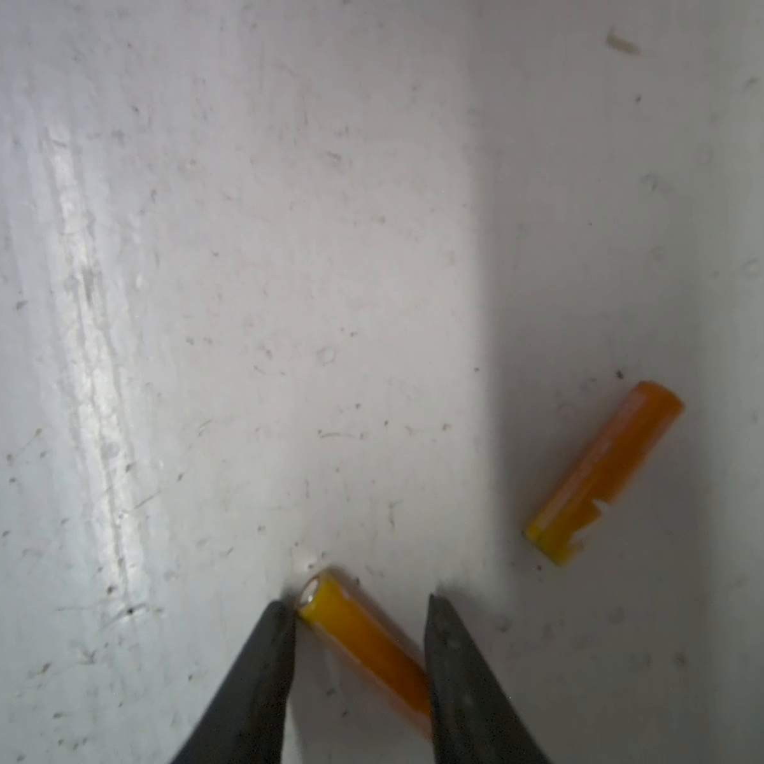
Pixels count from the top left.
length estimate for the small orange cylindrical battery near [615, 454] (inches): 1.7
